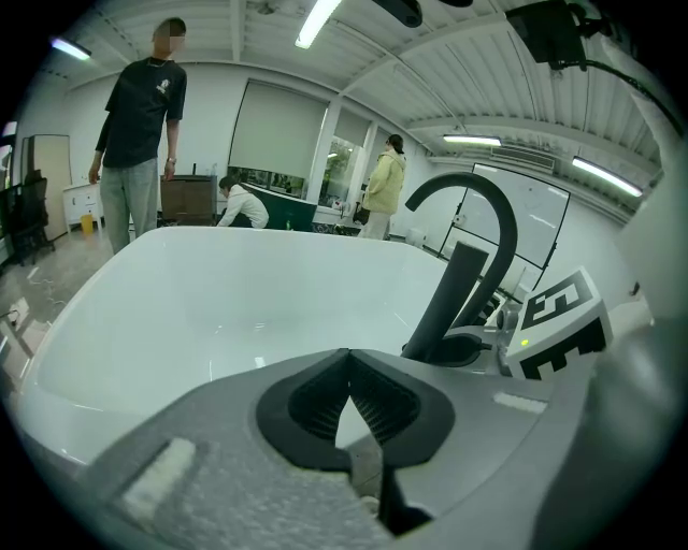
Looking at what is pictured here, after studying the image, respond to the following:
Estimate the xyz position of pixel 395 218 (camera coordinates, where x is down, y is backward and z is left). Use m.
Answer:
(-1.385, -4.003, -1.273)

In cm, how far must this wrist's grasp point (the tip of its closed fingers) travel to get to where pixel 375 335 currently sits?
81.0

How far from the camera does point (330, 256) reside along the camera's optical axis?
2.644ft

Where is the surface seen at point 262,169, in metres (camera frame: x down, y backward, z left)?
(-1.772, -2.343, 1.430)

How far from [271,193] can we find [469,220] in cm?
254.0

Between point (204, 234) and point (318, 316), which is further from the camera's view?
point (318, 316)

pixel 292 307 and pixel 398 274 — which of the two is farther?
pixel 398 274

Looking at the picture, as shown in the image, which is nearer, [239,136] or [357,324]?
[357,324]

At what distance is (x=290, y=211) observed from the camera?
2222mm

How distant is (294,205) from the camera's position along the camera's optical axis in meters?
2.208

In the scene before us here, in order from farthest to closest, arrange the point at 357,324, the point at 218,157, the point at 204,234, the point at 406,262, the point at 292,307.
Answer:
the point at 218,157, the point at 406,262, the point at 357,324, the point at 292,307, the point at 204,234

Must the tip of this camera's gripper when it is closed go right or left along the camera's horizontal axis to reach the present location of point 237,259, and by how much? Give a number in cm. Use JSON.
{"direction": "left", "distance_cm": 45.1}

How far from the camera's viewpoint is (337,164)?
9.517 feet

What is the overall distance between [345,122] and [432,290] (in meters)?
3.373

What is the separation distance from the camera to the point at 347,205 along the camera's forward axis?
11.007 feet

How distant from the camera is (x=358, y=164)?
9.976 ft

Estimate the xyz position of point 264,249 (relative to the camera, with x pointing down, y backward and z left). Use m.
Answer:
(-0.093, -0.638, 0.340)

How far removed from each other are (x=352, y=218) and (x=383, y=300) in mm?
2774

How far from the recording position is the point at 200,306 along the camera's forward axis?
1.791ft

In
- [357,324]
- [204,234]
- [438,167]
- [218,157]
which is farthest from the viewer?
[438,167]

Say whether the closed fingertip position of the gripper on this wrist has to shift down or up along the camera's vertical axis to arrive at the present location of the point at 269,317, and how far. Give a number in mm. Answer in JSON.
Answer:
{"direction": "down", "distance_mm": 165}

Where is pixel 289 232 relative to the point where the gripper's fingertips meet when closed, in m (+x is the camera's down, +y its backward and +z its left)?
(-0.225, -0.568, 0.254)

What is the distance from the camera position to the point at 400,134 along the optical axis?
293.2 cm

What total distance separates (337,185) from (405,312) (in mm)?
3027

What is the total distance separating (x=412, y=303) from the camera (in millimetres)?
1005

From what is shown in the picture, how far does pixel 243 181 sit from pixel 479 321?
3310 mm

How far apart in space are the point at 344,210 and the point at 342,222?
28.1 cm
